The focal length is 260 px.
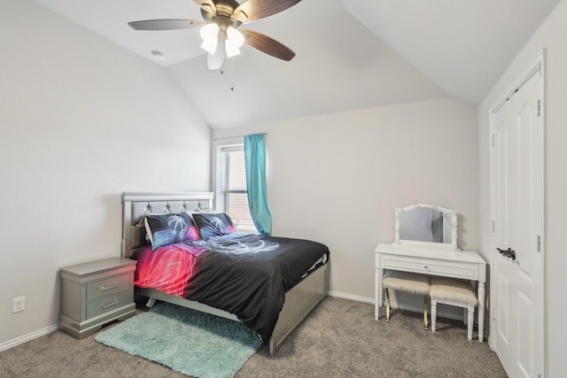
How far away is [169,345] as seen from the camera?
7.21ft

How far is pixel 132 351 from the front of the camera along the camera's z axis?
2113 millimetres

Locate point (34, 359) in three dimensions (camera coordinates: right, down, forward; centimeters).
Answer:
(-192, 131, 202)

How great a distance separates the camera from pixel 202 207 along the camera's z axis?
4051mm

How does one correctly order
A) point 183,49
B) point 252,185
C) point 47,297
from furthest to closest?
point 252,185 → point 183,49 → point 47,297

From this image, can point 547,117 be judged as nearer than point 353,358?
Yes

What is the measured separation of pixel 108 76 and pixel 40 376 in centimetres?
278

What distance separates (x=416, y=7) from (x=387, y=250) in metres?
2.07

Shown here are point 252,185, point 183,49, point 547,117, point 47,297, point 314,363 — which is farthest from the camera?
point 252,185

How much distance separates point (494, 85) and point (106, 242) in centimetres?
402

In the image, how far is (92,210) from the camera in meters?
2.76

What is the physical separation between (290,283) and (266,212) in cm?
162

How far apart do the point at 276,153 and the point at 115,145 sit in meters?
2.00

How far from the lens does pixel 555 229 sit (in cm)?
123

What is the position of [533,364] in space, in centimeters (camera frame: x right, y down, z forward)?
(137, 96, 144)

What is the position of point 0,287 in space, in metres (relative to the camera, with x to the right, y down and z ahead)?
(-2.30, 0.80, 2.13)

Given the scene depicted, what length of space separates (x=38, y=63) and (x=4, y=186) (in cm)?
113

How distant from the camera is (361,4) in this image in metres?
2.10

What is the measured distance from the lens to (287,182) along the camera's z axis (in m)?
3.76

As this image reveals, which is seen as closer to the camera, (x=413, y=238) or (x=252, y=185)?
(x=413, y=238)

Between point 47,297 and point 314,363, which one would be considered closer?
point 314,363

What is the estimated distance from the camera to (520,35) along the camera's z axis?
151 cm

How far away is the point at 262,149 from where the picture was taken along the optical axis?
3.87m
